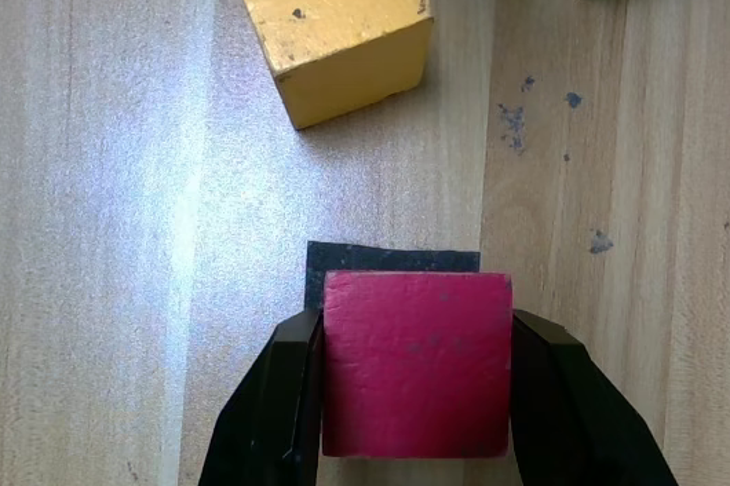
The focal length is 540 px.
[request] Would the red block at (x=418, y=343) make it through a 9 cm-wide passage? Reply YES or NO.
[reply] YES
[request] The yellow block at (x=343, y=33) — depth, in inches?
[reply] Looks like 5.0 in.
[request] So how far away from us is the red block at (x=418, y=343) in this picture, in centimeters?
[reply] It's about 11.9 cm away.
